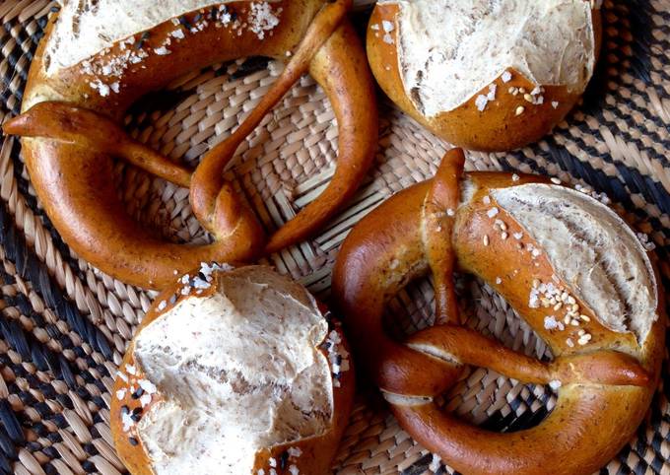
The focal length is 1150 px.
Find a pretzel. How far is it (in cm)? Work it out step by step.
Pixel: (445, 348)
Opposite edges: (368, 215), (620, 445)
Size in pixels = √((620 - 368)² + (445 - 215)²) = 341 px
Real size ≈ 14.0 cm
Depth = focal length × real size / size in pixels = 1150 × 14.0 / 341 = 47.2 cm
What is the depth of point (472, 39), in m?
0.474
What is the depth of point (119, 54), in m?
0.476
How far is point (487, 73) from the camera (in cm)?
47.4
